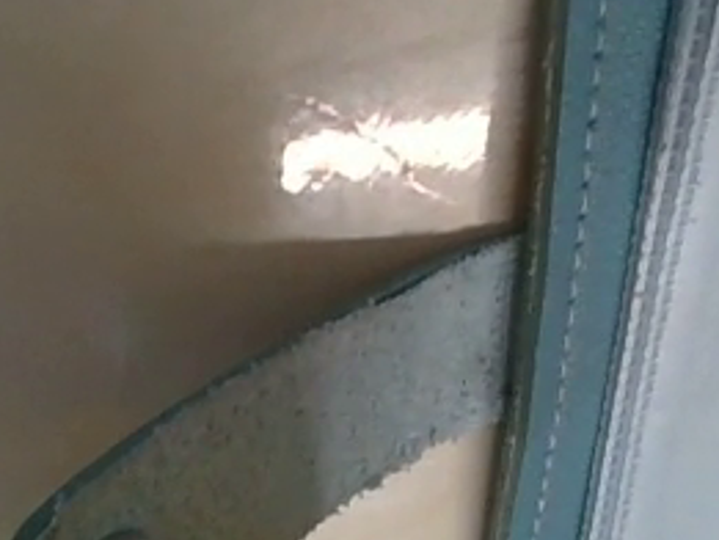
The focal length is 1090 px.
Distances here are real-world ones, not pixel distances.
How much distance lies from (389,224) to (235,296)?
1.5 cm

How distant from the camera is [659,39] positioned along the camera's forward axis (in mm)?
89

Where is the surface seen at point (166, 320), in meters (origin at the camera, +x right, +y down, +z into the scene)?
(-0.016, 0.004, 0.091)

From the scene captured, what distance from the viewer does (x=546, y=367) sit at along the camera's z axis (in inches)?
4.05

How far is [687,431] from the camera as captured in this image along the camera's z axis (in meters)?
0.111

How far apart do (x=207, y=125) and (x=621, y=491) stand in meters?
0.059

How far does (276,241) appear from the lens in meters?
0.091

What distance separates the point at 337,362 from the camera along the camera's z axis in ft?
0.313

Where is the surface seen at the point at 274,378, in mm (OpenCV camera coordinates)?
(-7, 9, 92)

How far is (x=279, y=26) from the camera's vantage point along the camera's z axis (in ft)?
0.267

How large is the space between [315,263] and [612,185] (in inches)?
1.05

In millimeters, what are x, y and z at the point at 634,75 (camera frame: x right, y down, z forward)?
(23, -16, 90)

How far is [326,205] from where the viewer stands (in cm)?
9.1

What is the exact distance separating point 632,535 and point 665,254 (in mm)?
36

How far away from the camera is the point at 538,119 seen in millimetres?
95

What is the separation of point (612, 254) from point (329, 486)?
3.4 cm

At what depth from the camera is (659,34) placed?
8.8 cm

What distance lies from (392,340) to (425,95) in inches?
0.89
